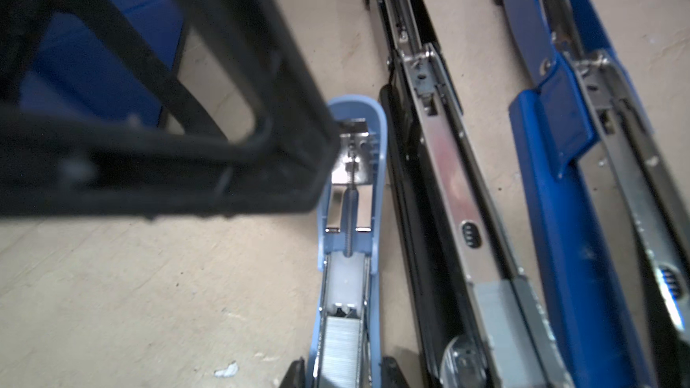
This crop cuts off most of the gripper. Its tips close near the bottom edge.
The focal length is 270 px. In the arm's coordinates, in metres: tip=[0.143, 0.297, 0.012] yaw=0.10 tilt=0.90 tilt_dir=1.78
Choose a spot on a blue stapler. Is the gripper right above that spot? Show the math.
Blue stapler: pixel (561, 223)
Going straight down, the gripper lands at: (339, 379)
Gap right in the picture ≈ 0.087 m
Gap up in the picture ≈ 0.050 m
Picture right, in the arm's axes = (cos(yaw), sin(yaw)) = (cos(0.10), sin(0.10)) = (0.995, 0.100)
Picture up, in the arm's axes = (-sin(yaw), cos(yaw)) = (-0.100, 0.995)
Move = gap right * picture right + gap up * picture up = 0.087 * (0.995, 0.100) + 0.050 * (-0.100, 0.995) = (0.082, 0.058) m
Goal = tip + move = (0.143, 0.297) + (0.082, 0.058) = (0.225, 0.355) m
Length of the move = sqrt(0.082^2 + 0.058^2) = 0.100 m
Lined up (within 0.02 m)? 0.100 >= 0.02, so no
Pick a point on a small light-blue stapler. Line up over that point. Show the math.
Small light-blue stapler: pixel (348, 248)
Going straight down, the gripper lands at: (339, 379)
Gap right in the picture ≈ 0.006 m
Gap up in the picture ≈ 0.042 m
Picture right, in the arm's axes = (cos(yaw), sin(yaw)) = (cos(0.10), sin(0.10)) = (0.995, 0.100)
Picture up, in the arm's axes = (-sin(yaw), cos(yaw)) = (-0.100, 0.995)
Move = gap right * picture right + gap up * picture up = 0.006 * (0.995, 0.100) + 0.042 * (-0.100, 0.995) = (0.002, 0.042) m
Goal = tip + move = (0.143, 0.297) + (0.002, 0.042) = (0.145, 0.339) m
Length of the move = sqrt(0.002^2 + 0.042^2) = 0.042 m
Lined up before the move (within 0.02 m)? 0.042 >= 0.02, so no
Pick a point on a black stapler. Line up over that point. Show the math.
Black stapler: pixel (451, 223)
Going straight down, the gripper lands at: (339, 379)
Gap right in the picture ≈ 0.041 m
Gap up in the picture ≈ 0.044 m
Picture right, in the arm's axes = (cos(yaw), sin(yaw)) = (cos(0.10), sin(0.10)) = (0.995, 0.100)
Picture up, in the arm's axes = (-sin(yaw), cos(yaw)) = (-0.100, 0.995)
Move = gap right * picture right + gap up * picture up = 0.041 * (0.995, 0.100) + 0.044 * (-0.100, 0.995) = (0.036, 0.048) m
Goal = tip + move = (0.143, 0.297) + (0.036, 0.048) = (0.179, 0.345) m
Length of the move = sqrt(0.036^2 + 0.048^2) = 0.060 m
Lined up before the move (within 0.02 m)? 0.060 >= 0.02, so no
